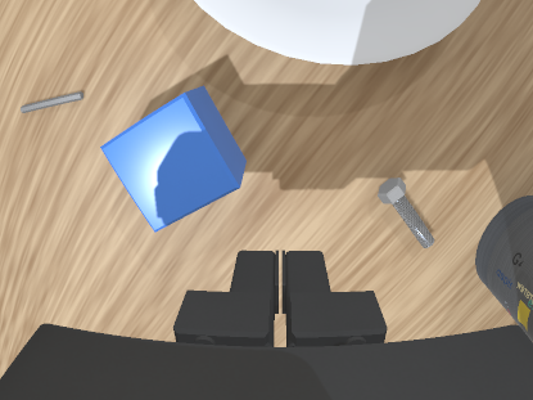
<question>Lateral offset, tool tip to the bolt? I need it in metres. Return JSON. Use signs: + is right.</question>
<answer>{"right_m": 0.055}</answer>
<question>Need the left-right offset of the driver bit wrt the fingertips. I need it in metres. Return JSON. Count right as positive.</question>
<answer>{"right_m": -0.113}</answer>
<question>Tell me how to nudge the arm so it's aiming right at the block. I need it in metres. Return JSON. Use signs: + is right and up.</question>
<answer>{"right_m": -0.037, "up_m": 0.036}</answer>
<question>Figure out the three-component gripper-frame offset to the surface at (x=531, y=67). I need it in metres. Return JSON. Count right and up and forward as positive.</question>
<answer>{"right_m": 0.136, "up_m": 0.077, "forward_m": 0.057}</answer>
<question>how far do I still have to push forward to be even with the driver bit
I need it in metres. Return JSON.</question>
<answer>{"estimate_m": 0.046}</answer>
<question>Along the viewing direction, how far away is the block? I need it in metres. Return JSON.</question>
<answer>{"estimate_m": 0.127}</answer>
<question>Lateral offset direction of the surface at (x=457, y=227) relative to the TCP: left or right? Return JSON.</question>
<answer>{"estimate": "right"}</answer>
